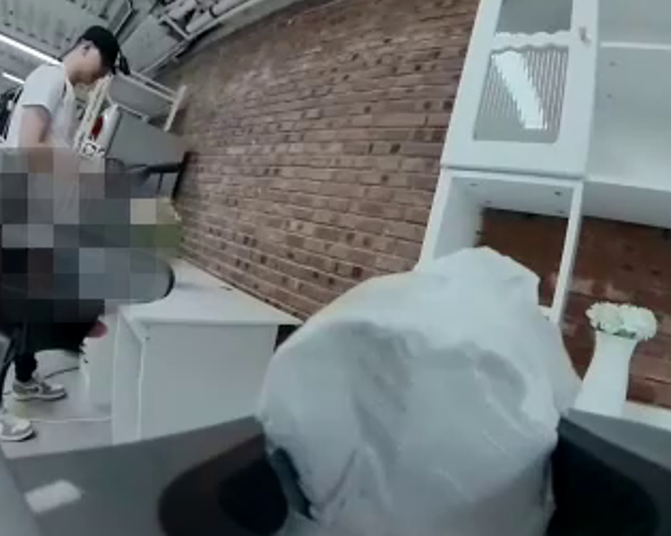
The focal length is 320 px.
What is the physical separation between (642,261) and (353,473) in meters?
0.87

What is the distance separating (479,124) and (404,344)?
2.131 feet

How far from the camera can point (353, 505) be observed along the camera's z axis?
3.33 inches

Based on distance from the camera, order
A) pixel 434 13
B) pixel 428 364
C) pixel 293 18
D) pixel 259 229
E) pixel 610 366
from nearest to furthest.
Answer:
pixel 428 364 → pixel 610 366 → pixel 434 13 → pixel 259 229 → pixel 293 18

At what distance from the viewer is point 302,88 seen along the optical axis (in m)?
1.52

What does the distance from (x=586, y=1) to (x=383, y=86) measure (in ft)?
2.74

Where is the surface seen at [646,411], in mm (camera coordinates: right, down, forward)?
(654, 343, 464)

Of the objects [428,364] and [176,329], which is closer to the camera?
[428,364]

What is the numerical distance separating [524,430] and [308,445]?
0.194ft

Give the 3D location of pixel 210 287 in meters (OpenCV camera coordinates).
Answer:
(-0.551, 0.085, 1.461)

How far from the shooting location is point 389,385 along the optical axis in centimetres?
8.2

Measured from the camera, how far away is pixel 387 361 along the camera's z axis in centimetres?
8.2

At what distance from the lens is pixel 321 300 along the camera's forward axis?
1.23m

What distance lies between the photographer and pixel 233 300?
132.6 cm

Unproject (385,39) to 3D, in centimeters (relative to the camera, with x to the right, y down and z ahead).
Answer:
(16.2, -99.0, 121.1)

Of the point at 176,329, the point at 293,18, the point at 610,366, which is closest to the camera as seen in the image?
the point at 610,366

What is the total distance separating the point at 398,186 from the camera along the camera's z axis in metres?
1.07

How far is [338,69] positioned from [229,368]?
1306 mm

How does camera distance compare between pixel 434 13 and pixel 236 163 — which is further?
pixel 236 163

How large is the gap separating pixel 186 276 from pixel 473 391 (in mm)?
1650

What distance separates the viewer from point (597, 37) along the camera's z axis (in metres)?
0.41

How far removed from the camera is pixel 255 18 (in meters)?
2.11

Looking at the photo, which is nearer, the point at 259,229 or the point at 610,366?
the point at 610,366
